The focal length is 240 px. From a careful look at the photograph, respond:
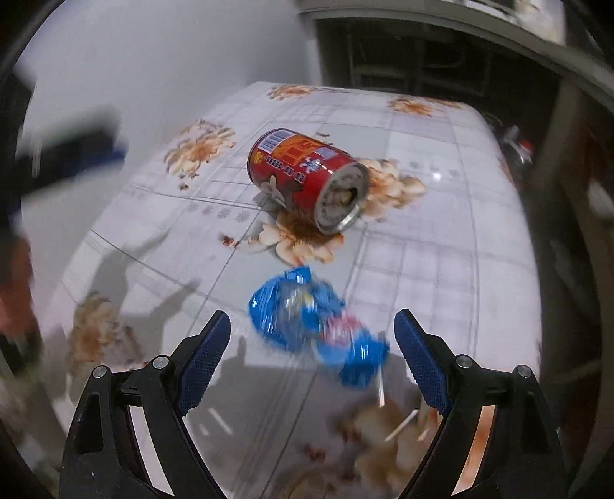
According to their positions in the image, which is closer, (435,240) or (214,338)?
(214,338)

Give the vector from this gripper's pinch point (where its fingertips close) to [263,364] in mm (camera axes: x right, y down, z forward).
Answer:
(-34, 38, 12)

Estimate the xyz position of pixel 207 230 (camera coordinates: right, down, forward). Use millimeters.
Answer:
(-106, -23, 219)

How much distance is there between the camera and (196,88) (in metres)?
0.385

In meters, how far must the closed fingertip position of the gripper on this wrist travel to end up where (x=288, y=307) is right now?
0.017

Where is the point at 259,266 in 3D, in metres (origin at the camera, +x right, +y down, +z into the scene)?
(-0.043, 0.011, 0.187)

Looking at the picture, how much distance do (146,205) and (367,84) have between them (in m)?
1.368

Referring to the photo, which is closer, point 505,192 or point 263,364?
point 263,364

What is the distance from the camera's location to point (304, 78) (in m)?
0.797

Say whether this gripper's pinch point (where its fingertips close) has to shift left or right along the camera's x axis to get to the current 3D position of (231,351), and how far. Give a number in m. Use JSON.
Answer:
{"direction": "left", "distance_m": 0.058}

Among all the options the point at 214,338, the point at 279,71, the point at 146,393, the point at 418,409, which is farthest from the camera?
the point at 279,71

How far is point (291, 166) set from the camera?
16.3 cm

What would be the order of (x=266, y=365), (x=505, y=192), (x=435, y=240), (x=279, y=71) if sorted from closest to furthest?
(x=266, y=365)
(x=435, y=240)
(x=505, y=192)
(x=279, y=71)

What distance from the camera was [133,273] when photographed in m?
0.200

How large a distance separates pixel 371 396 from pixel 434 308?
0.074 metres

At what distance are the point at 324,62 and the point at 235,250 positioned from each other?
40.90 inches

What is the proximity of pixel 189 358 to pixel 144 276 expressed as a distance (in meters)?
0.181

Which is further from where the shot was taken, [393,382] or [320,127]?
[320,127]

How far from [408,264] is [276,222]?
0.394 ft

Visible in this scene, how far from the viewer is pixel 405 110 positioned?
13.45 inches

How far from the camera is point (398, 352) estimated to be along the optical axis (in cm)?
13.5

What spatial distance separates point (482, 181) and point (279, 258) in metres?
0.244

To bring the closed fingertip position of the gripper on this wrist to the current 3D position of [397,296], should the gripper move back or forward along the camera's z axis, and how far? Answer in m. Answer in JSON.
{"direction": "forward", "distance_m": 0.028}

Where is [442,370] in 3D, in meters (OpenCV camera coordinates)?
(0.044, 0.041, 0.065)

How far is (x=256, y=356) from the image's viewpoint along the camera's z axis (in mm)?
145

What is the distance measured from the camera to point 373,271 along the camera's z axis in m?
0.172

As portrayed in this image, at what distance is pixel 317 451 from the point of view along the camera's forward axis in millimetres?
104
